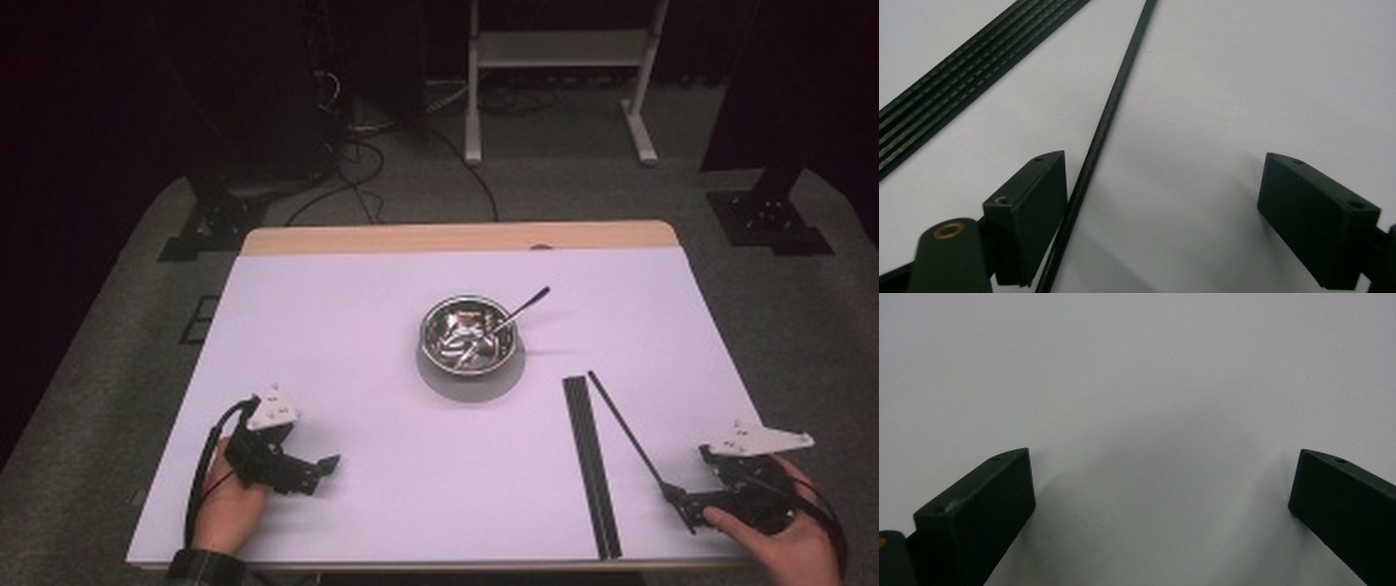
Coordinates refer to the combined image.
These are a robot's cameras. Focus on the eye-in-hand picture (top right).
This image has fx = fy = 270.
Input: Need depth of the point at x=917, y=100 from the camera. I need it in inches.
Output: 4.8
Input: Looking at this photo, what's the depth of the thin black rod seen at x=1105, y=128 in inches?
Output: 4.7
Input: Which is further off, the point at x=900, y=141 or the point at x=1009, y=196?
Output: point at x=900, y=141
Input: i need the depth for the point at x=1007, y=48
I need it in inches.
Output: 5.3
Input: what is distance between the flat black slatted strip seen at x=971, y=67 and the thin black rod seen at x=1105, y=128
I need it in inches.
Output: 2.9
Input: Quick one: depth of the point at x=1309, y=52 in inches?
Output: 5.5
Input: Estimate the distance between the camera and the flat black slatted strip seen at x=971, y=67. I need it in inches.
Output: 5.1
